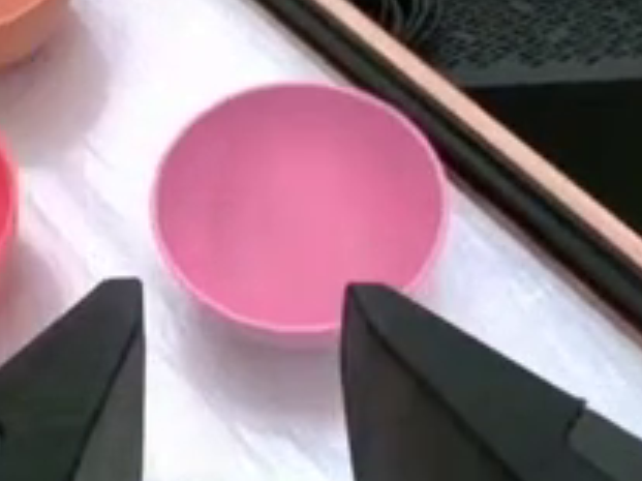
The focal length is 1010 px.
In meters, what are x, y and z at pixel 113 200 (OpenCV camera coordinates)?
(-0.127, -0.024, 0.603)

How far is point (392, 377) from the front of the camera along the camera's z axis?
0.287 feet

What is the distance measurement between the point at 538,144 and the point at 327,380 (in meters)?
0.62

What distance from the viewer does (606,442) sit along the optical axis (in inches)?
2.95

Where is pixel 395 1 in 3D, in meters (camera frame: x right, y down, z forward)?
(0.072, -0.244, 1.042)

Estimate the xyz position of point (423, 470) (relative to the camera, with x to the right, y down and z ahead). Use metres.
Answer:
(0.007, 0.018, 0.083)

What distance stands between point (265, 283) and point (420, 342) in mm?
474

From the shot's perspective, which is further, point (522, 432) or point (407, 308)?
point (407, 308)

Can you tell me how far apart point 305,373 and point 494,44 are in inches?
22.99

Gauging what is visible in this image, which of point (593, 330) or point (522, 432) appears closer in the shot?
point (522, 432)

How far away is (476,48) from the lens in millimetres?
1027

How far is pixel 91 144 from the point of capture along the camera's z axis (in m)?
0.62

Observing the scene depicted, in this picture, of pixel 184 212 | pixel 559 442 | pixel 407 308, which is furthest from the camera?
pixel 184 212

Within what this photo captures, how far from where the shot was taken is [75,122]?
635 millimetres

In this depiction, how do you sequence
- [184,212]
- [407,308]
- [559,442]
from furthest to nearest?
1. [184,212]
2. [407,308]
3. [559,442]

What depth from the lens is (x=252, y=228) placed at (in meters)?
0.58

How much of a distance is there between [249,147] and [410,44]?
47.7cm

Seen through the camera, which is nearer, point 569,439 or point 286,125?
point 569,439

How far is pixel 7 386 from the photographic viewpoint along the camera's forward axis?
7.8 cm

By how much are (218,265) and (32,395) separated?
48.6 cm

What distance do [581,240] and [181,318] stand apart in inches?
8.77

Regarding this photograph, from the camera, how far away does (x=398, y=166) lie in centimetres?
56.5

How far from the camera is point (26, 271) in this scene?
1.884 ft
